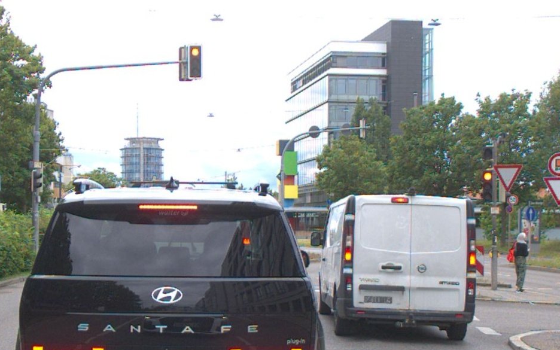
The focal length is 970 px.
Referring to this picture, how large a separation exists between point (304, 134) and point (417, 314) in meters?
35.9

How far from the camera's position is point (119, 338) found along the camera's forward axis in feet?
16.7

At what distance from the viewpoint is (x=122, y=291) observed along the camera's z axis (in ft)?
16.8

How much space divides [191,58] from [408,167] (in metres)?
42.2

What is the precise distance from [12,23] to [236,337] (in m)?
49.0

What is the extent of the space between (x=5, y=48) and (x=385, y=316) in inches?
1620

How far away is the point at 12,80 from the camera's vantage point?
153ft

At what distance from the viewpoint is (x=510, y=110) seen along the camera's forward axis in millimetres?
61874

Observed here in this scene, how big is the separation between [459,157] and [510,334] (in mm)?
46853

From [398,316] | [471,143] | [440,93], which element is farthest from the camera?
[440,93]

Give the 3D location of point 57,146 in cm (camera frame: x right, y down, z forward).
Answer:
(-1842, -230, 7886)

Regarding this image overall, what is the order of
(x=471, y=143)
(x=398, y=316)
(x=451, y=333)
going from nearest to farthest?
(x=398, y=316) < (x=451, y=333) < (x=471, y=143)

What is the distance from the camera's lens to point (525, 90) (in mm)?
61628

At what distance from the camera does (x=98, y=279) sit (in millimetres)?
5089

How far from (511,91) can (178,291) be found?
6027 cm

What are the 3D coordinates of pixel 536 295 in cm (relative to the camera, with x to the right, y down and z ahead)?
(677, 307, 2612)

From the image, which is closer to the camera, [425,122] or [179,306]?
[179,306]

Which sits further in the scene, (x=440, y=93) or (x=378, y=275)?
(x=440, y=93)

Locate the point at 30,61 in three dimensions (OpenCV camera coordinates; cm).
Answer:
(-1464, -637, 5612)

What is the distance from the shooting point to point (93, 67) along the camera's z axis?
28754 mm

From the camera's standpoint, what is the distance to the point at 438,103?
69.1 metres

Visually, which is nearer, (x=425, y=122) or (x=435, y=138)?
(x=435, y=138)

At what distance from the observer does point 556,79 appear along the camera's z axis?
209ft
